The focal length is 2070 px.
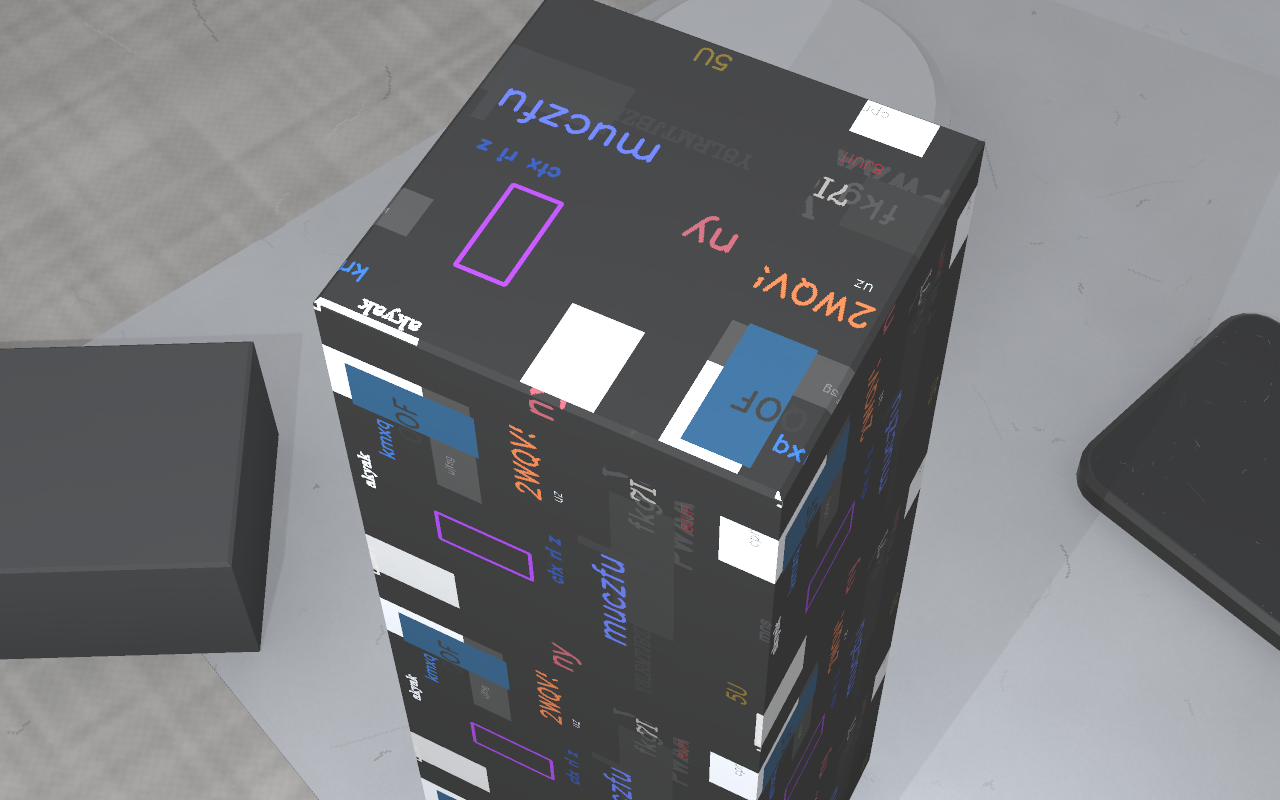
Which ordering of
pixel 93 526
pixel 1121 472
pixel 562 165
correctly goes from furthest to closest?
pixel 1121 472, pixel 93 526, pixel 562 165

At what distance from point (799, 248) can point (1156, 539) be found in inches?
8.73

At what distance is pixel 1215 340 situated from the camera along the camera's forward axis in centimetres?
49.3

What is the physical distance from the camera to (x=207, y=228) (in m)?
0.527

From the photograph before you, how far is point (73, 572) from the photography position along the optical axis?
42.6 centimetres

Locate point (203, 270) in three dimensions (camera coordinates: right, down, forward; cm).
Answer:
(-10.9, -3.2, 52.0)

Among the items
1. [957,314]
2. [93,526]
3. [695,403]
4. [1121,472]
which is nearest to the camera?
[695,403]

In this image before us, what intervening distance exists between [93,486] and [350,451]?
0.161 metres

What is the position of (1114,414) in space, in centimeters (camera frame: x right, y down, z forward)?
(11.2, 0.3, 49.1)

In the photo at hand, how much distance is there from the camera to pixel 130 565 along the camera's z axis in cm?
42.6

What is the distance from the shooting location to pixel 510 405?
10.30 inches

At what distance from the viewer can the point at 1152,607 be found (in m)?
0.461

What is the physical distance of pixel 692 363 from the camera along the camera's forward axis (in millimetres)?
259

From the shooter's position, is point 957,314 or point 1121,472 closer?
point 1121,472

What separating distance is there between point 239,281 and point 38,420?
3.29 inches

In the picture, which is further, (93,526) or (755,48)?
(755,48)

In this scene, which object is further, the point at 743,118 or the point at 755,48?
the point at 755,48

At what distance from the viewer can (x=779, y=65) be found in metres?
0.509

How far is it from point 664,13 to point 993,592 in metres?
0.168

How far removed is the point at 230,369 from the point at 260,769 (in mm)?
87

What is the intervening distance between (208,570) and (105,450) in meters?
0.038

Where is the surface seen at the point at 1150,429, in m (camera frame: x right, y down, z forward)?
(0.118, 0.007, 0.479)

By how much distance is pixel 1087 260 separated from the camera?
0.518m
